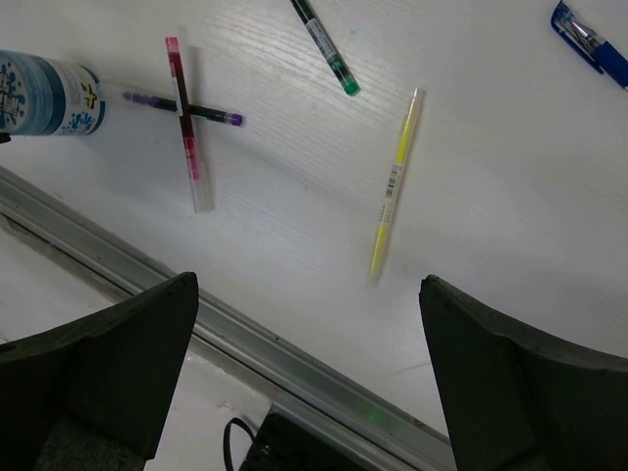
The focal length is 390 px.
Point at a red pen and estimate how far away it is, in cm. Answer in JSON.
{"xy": [199, 179], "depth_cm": 33.6}
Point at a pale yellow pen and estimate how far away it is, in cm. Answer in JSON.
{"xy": [408, 128], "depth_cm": 27.5}
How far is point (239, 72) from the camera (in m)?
0.30
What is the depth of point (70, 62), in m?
0.35
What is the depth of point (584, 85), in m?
0.24
